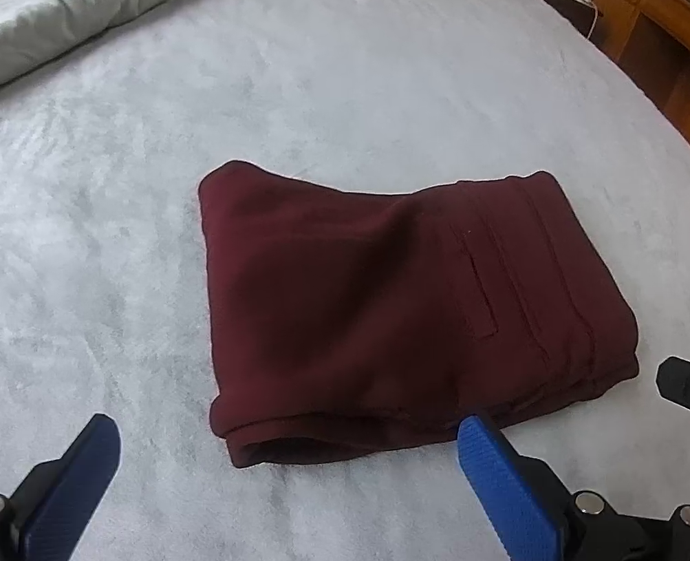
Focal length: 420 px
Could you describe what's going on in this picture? A folded maroon garment lies on a pale grey, soft-looking surface that seems to be a bed. Two blue-padded gripper fingers reach in from the bottom edge, and some brown wooden furniture shows in the top right corner. A pale, puffy piece of fabric sits in the top left corner.
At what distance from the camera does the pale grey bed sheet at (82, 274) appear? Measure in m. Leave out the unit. 0.287
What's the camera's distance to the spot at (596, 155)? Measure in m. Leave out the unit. 0.506
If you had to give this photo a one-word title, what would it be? Folded
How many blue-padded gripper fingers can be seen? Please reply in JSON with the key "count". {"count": 2}
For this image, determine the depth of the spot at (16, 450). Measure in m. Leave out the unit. 0.197
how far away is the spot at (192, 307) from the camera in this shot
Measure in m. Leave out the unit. 0.289
